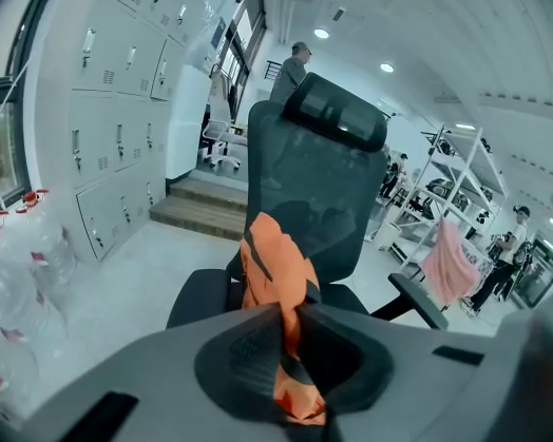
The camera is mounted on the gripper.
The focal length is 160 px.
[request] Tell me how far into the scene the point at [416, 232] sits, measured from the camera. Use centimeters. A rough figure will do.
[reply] 223
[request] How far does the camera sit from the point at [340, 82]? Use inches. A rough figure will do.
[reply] 165
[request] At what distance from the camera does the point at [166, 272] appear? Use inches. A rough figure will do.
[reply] 35
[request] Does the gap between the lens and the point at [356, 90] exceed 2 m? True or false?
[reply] true
